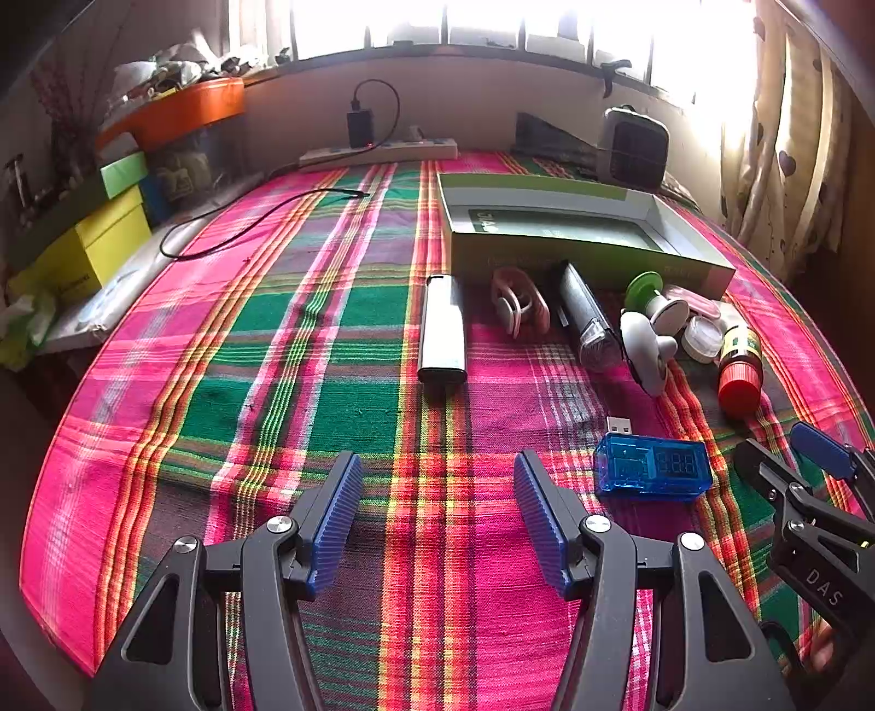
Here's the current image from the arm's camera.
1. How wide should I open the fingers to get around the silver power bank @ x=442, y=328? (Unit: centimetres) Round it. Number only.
2
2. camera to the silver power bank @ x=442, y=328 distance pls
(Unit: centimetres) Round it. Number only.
16
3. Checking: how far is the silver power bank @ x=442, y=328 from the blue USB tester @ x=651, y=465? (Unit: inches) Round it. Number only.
4
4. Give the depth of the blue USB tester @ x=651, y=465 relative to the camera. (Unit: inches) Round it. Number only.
4
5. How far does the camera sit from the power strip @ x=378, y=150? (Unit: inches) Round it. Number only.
17
